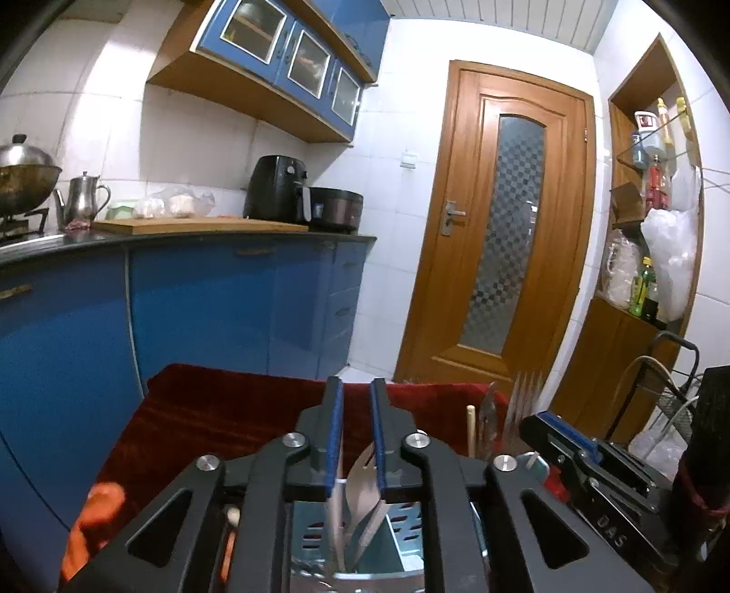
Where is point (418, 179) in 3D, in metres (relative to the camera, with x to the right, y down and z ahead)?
(0.305, -0.681, 1.314)

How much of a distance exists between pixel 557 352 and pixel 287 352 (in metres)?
1.331

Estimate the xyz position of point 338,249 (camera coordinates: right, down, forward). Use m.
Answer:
(-0.084, -0.264, 1.166)

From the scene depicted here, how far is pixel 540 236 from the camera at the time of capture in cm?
114.3

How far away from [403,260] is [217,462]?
1.439 m

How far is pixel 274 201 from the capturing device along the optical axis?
98.9cm

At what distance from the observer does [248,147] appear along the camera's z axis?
1088 mm

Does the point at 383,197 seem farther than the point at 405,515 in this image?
Yes

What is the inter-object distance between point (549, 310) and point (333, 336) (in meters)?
1.118

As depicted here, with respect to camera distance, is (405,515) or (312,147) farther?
(312,147)

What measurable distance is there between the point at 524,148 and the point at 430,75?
65.9 centimetres

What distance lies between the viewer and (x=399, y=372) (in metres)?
1.584

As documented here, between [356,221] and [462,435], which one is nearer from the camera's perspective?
[462,435]

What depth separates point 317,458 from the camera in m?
0.074

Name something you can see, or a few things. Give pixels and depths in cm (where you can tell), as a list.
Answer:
- pale wooden spoon (360,493): 13.3 cm
- wooden door (506,237): 122.3 cm
- light blue slotted utensil holder (401,552)
- dark red cloth (219,411): 30.6 cm

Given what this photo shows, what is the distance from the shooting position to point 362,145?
1.368 meters

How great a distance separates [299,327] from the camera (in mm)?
1048

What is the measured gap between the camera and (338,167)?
144.5cm
